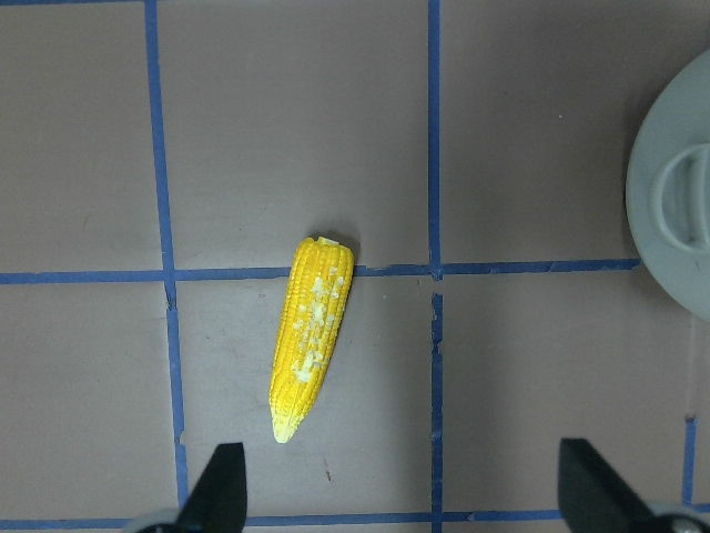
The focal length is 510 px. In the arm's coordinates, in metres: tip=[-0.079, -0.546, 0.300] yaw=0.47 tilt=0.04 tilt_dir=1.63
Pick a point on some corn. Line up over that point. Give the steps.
Corn: at (322, 269)
Where the gripper would land: (369, 305)
Error right in the picture ≈ -0.039 m
Error up in the picture ≈ 0.038 m
Picture right, in the arm's axes = (cos(yaw), sin(yaw)) = (cos(0.47), sin(0.47)) = (0.892, 0.453)
Picture up, in the arm's axes = (-sin(yaw), cos(yaw)) = (-0.453, 0.892)
Move = error right × picture right + error up × picture up = -0.039 × (0.892, 0.453) + 0.038 × (-0.453, 0.892) = (-0.052, 0.016) m
New position = tip + move = (-0.079, -0.546) + (-0.052, 0.016) = (-0.131, -0.530) m
Length of the move = √((-0.052)² + 0.016²) = 0.054 m
Already lined up (within 0.02 m)? 0.054 ≥ 0.02, so no
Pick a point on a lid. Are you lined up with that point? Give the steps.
Lid: at (669, 166)
Where the gripper would land: (369, 305)
Error right in the picture ≈ 0.191 m
Error up in the picture ≈ 0.106 m
Picture right, in the arm's axes = (cos(yaw), sin(yaw)) = (cos(0.47), sin(0.47)) = (0.892, 0.453)
Picture up, in the arm's axes = (-sin(yaw), cos(yaw)) = (-0.453, 0.892)
Move = error right × picture right + error up × picture up = 0.191 × (0.892, 0.453) + 0.106 × (-0.453, 0.892) = (0.122, 0.181) m
New position = tip + move = (-0.079, -0.546) + (0.122, 0.181) = (0.043, -0.365) m
Length of the move = √(0.122² + 0.181²) = 0.218 m
Lined up (within 0.02 m)? 0.218 ≥ 0.02, so no
